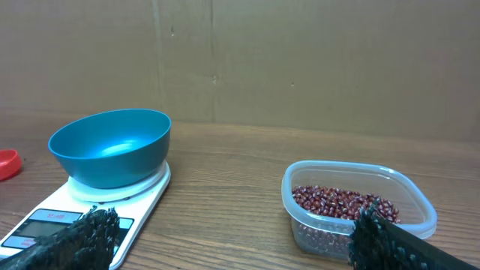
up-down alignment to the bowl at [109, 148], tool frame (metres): 0.128 down
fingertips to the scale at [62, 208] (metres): 0.337
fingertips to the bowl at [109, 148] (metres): 0.398
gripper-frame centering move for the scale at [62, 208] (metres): 0.238 left, 0.156 down
